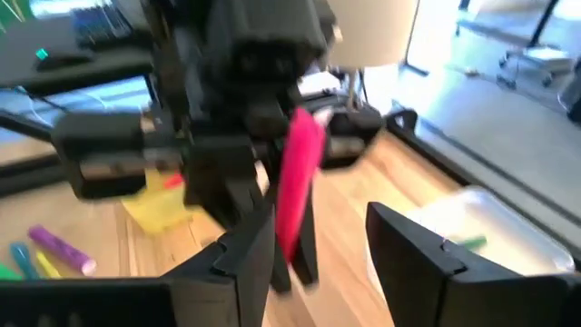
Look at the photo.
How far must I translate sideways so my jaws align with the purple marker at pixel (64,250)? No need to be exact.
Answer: About 12 in to the left.
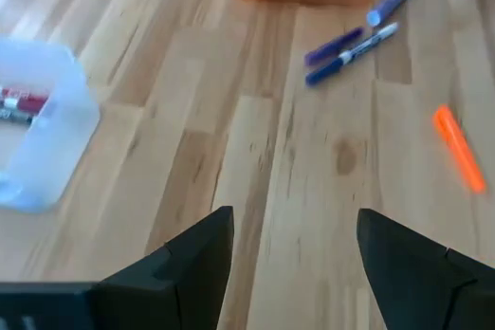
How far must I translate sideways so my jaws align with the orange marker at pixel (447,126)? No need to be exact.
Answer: About 6 in to the right.
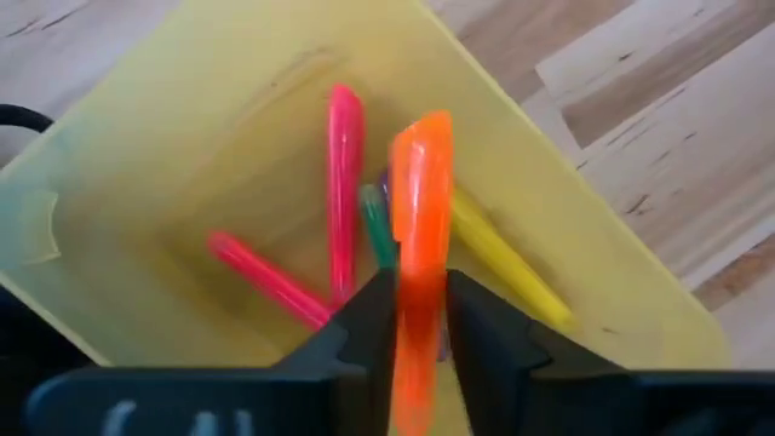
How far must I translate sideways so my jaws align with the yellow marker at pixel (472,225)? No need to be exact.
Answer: About 1 in to the right.
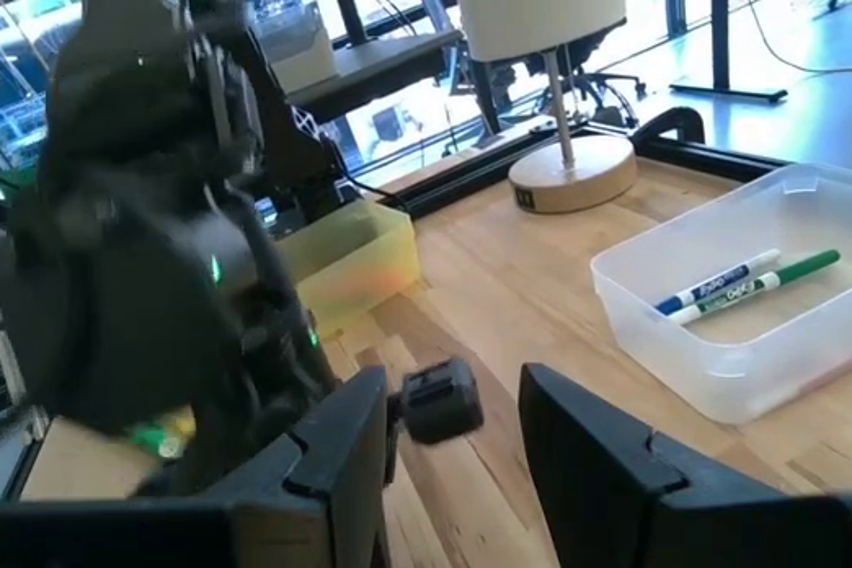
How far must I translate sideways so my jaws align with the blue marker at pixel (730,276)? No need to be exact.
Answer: About 9 in to the right.
